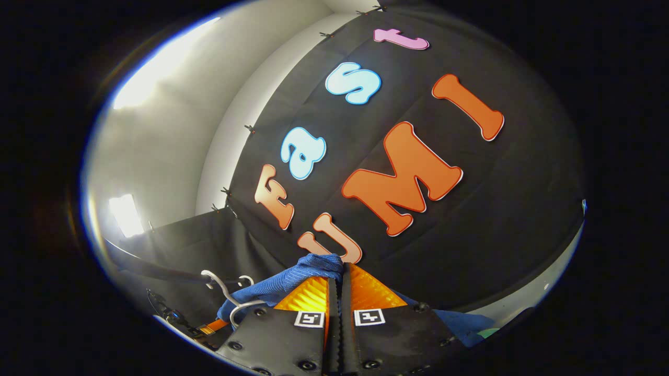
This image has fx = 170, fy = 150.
Q: How long would a straight line from point (289,94) to the blue garment at (306,268) be?
1. 38.6 inches
2. 83.1 inches
A: 1. 38.6 inches
Q: The blue garment at (306,268) vs point (382,239): is the first one nearer the camera?
1. Yes
2. No
A: 1. Yes
Q: I'm trying to figure out if point (440,228) or point (290,143) is closer to the camera. Which?
1. point (290,143)
2. point (440,228)
A: 2. point (440,228)
Q: Say the depth of point (289,94).
1. 18.8 inches
2. 30.4 inches
3. 49.2 inches
4. 11.6 inches
A: 2. 30.4 inches
Q: point (219,151) or point (297,125) nearer to camera
1. point (297,125)
2. point (219,151)
A: 1. point (297,125)
Q: What's the distance to point (380,122) from the camera position?
1. 22.5 inches
2. 10.9 inches
3. 46.7 inches
4. 96.7 inches
A: 1. 22.5 inches
